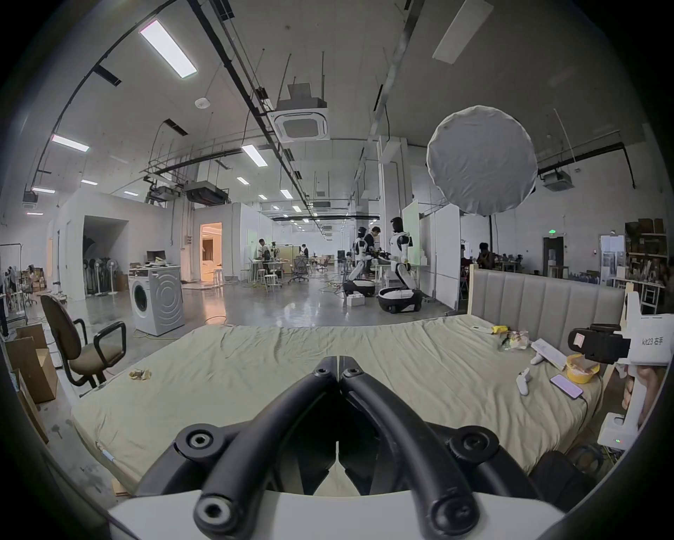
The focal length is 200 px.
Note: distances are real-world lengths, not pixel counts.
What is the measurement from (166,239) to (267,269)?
417.0 cm

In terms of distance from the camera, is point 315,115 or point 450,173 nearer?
point 450,173

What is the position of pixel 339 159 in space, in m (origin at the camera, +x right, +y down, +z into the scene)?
(0.069, -4.326, 7.037)

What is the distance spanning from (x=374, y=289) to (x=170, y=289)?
361.6 cm

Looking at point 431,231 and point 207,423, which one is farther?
point 431,231

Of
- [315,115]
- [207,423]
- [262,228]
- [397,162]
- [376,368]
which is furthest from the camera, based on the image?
[262,228]

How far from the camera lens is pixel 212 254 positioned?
21.694 feet

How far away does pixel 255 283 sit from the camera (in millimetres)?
6033

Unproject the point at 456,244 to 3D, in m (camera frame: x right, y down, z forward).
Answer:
(1.860, -0.418, 2.769)

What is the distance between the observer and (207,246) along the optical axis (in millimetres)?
6523

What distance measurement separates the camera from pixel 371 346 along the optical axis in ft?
3.100

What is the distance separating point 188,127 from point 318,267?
6590 millimetres

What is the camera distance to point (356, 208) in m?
7.507

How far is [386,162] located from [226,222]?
19.507ft

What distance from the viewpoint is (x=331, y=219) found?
7.373m

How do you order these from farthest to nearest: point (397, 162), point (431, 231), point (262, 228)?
point (262, 228) > point (397, 162) > point (431, 231)

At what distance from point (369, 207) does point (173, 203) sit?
7.610 meters

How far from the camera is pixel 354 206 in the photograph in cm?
770.0

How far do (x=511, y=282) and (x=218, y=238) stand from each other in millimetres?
8069

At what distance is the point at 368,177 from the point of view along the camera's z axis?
7.119m

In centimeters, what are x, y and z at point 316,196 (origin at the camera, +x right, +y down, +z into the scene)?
(-87.4, -314.5, 805.1)

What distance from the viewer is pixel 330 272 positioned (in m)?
6.854

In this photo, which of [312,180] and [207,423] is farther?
[312,180]
